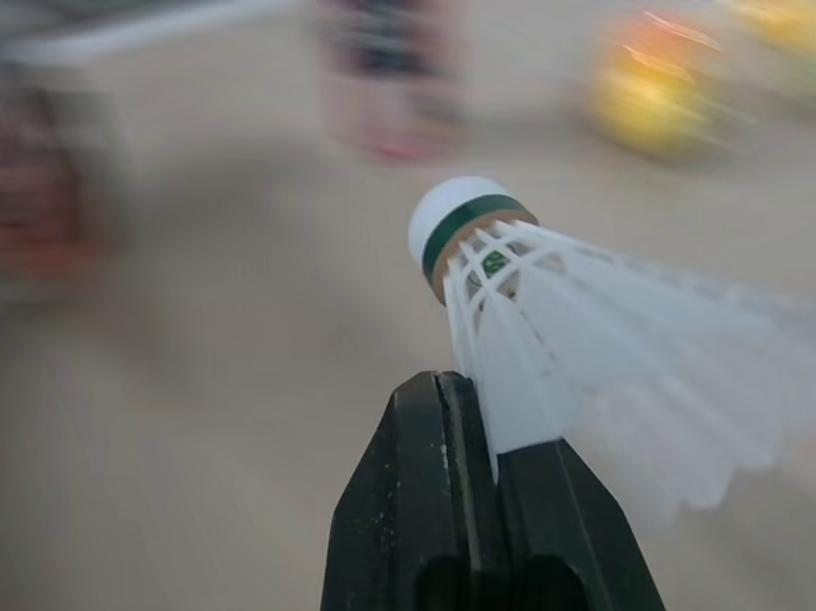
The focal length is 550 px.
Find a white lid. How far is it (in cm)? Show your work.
Position in the image: (454, 193)
Edges: (409, 239), (490, 180)
Apparent size = sqrt((490 - 409)^2 + (239 - 180)^2) = 100 px
Real size ≈ 2.2 cm
Depth = focal length * real size / apparent size = 550 * 2.2 / 100 = 12.1 cm
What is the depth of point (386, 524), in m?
0.06
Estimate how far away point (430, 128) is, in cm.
32.4
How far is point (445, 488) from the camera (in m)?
0.06
